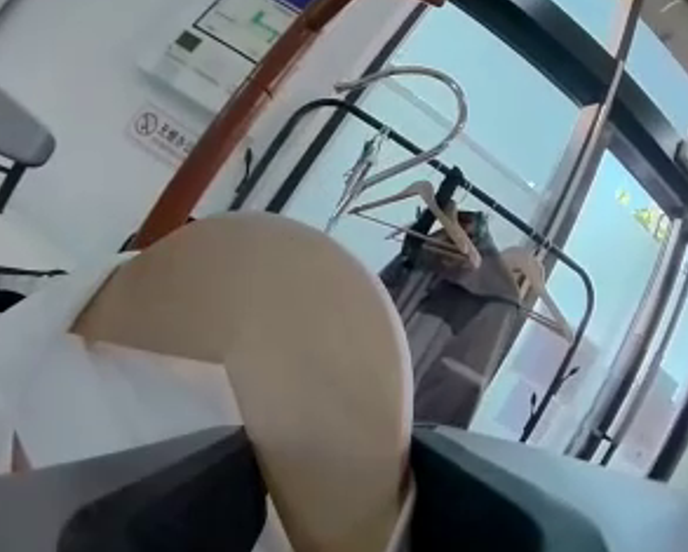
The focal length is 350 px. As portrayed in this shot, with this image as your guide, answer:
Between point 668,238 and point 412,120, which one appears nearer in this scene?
point 412,120

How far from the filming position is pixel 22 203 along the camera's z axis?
2.589 feet

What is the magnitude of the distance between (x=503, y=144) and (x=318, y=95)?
0.928 m

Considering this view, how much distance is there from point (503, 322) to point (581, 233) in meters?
1.064

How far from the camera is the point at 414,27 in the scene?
121.3cm

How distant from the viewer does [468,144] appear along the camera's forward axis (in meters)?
1.361

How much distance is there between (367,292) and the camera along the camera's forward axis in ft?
0.317

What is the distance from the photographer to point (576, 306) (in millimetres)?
1408

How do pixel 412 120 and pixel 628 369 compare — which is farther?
pixel 628 369

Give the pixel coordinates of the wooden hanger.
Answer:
[273,353]

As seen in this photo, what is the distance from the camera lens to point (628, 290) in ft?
4.980

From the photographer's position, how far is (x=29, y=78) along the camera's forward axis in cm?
75.0

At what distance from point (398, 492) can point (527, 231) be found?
40.33 inches

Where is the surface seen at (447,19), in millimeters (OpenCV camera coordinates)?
(471, -1138, 1319)

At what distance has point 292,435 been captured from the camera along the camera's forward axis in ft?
0.292

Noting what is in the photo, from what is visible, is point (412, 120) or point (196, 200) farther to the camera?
point (412, 120)

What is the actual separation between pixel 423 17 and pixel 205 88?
3.411ft

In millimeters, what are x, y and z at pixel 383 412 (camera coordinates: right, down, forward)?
(10, 34, 87)
